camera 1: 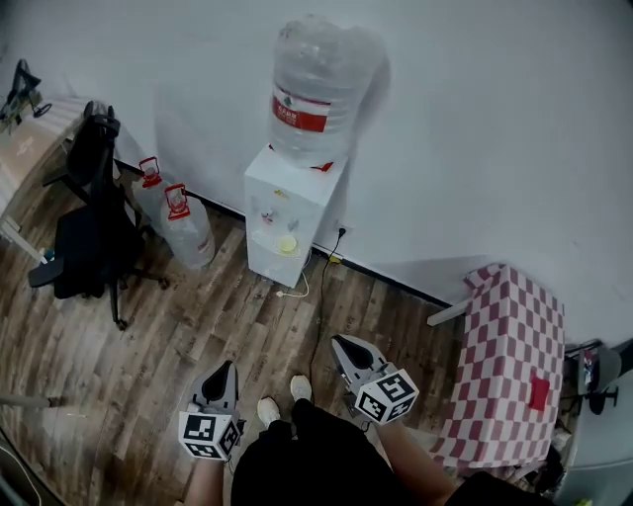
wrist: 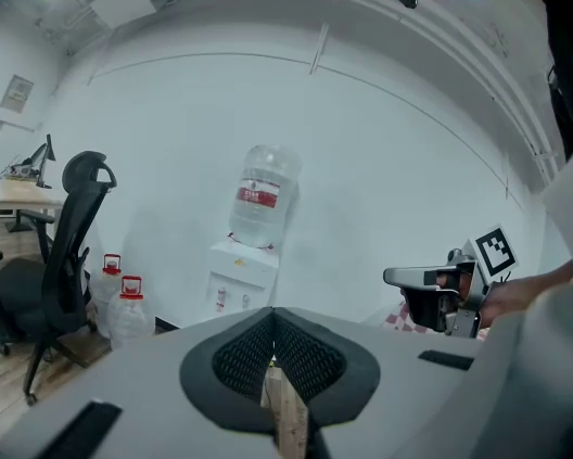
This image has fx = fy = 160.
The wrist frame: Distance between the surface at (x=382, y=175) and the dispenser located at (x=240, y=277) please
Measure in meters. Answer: 0.974 metres.
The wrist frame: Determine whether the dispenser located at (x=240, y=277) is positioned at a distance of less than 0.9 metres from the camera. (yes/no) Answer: Yes.
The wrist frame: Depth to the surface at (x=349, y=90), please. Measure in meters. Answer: 0.873 metres.
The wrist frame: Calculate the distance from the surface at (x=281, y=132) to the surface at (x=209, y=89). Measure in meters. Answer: 0.598 metres.
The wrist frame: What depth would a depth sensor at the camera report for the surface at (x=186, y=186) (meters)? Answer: 0.842 metres.
